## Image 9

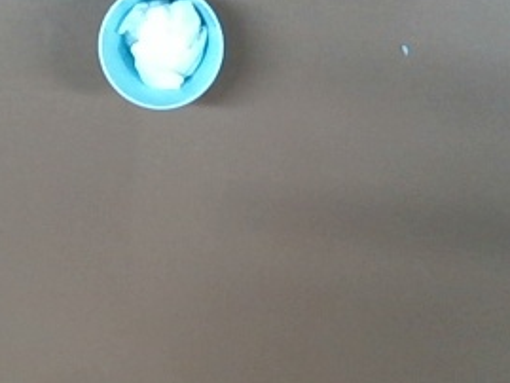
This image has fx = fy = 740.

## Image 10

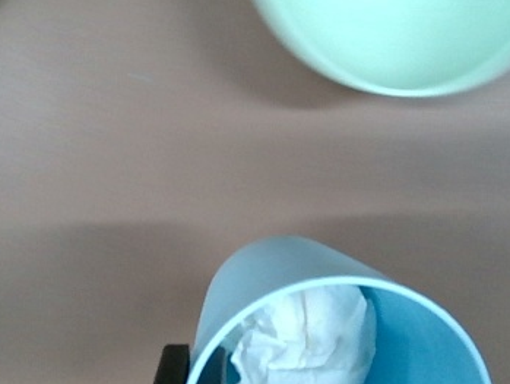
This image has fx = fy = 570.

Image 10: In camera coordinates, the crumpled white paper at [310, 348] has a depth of 0.19 metres.
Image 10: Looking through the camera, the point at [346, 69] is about 0.24 metres away.
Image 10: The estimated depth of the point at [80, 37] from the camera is 0.27 metres.
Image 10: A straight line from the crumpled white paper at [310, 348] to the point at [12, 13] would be 0.21 metres long.
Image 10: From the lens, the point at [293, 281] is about 0.14 metres away.
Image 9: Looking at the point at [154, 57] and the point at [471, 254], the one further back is the point at [471, 254].
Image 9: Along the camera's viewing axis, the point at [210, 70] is 0.47 metres out.
